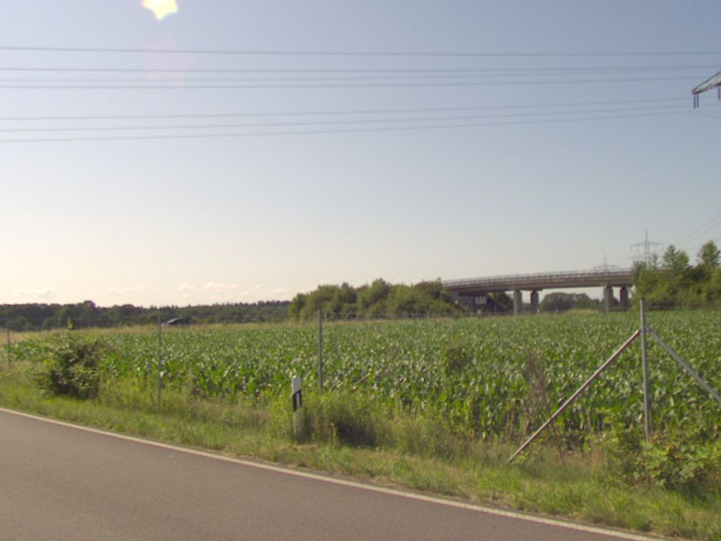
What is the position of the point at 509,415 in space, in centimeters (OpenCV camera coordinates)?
(259, 242, 1337)

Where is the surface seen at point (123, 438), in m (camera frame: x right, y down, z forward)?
(-3.60, 2.49, 12.01)

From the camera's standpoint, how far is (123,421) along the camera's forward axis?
1346 centimetres

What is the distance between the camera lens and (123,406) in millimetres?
15586

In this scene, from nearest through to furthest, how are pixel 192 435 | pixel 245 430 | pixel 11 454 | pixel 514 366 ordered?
1. pixel 11 454
2. pixel 192 435
3. pixel 245 430
4. pixel 514 366

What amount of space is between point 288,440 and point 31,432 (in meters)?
4.68

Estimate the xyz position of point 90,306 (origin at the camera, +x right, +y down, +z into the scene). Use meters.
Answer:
(-23.43, 3.10, 69.39)

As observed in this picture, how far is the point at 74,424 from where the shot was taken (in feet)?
46.2

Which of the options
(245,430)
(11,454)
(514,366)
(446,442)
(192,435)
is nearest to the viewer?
(446,442)

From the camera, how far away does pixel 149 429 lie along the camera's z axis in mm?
12521

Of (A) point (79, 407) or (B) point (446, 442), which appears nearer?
(B) point (446, 442)

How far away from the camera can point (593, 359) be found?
23.1 m

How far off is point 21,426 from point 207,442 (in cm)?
452

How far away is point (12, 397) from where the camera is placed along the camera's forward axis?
19.0 meters

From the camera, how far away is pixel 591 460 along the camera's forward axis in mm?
10755

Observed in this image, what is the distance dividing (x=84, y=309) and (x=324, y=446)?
6317cm

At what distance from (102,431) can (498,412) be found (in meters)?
6.63

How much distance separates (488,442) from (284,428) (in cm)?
326

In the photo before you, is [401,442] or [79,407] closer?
[401,442]

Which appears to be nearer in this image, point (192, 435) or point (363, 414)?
point (363, 414)

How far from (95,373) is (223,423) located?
18.2 feet

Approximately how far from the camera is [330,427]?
10.5 m

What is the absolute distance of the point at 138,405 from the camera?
50.9 ft
